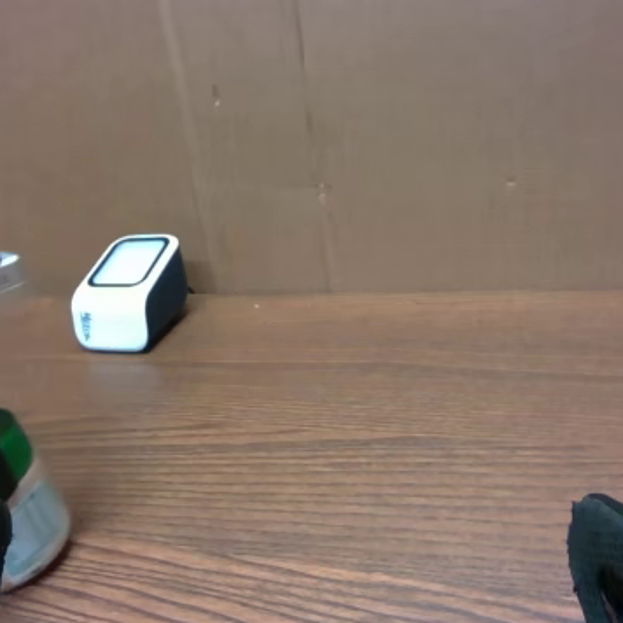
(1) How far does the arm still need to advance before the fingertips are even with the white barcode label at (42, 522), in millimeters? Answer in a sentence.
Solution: Looking down the gripper's axis, the fingertips are behind the white barcode label at (42, 522) by 170 mm.
